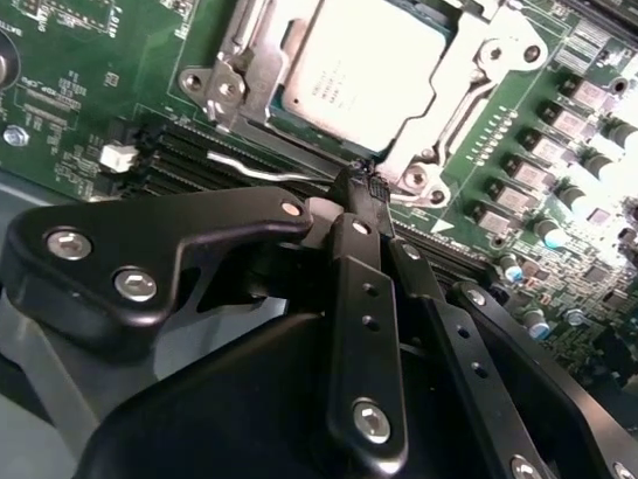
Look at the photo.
Kindly provide the distance between the surface at (463, 477) and the surface at (56, 256). Give it in metres. Roughly is fine. Leave out the unit.
0.07
Compare the depth of the surface at (284, 102) and the surface at (56, 256). Which is farther?
surface at (284, 102)
how far away is the surface at (463, 477) from the camera in this shot
Give it in metres. Roughly is fine. Leave out the unit.
0.07
How much distance lies between the surface at (284, 102) and the surface at (588, 418), point to point (metres)? Roughly is fine. Leave out the unit.
0.12
What is the distance between the surface at (611, 9) and the surface at (632, 380), measured point to point (metres)? Roughly is fine. Leave out the unit.
0.13
